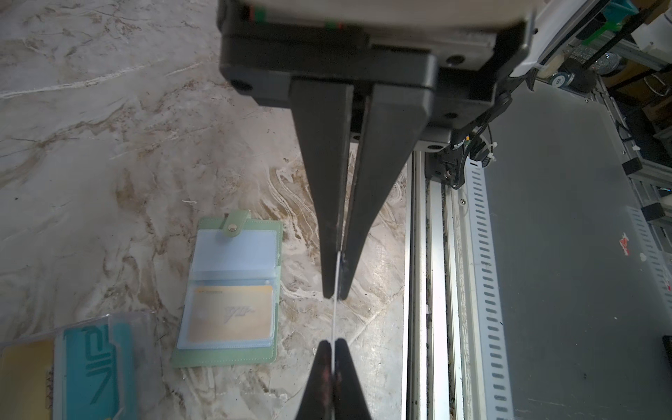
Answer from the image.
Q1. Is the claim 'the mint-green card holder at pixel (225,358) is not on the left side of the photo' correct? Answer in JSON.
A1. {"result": "no"}

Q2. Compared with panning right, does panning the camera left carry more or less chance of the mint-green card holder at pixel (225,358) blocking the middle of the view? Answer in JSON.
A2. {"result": "more"}

